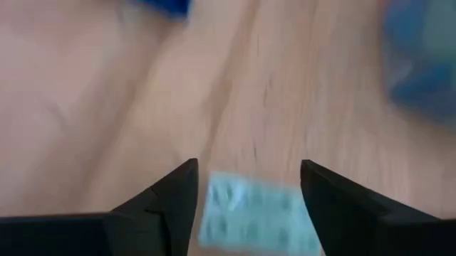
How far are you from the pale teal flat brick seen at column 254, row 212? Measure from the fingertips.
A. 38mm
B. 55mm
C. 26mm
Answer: C
